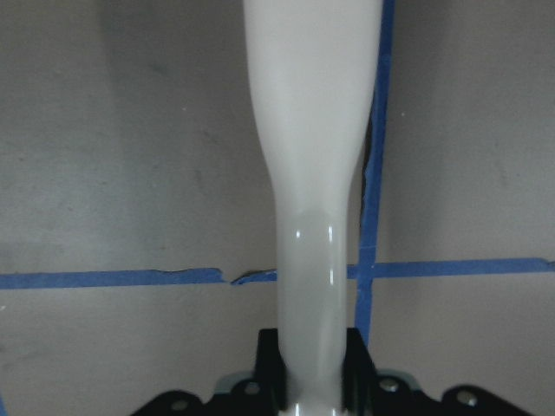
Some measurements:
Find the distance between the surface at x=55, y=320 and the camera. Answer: Approx. 24.2 cm.
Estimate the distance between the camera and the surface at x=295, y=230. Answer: Approx. 13.3 cm.
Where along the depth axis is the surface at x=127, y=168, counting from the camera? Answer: Approx. 21.1 cm.
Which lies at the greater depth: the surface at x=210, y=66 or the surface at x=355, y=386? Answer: The surface at x=210, y=66.
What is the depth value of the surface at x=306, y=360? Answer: Approx. 13.4 cm.
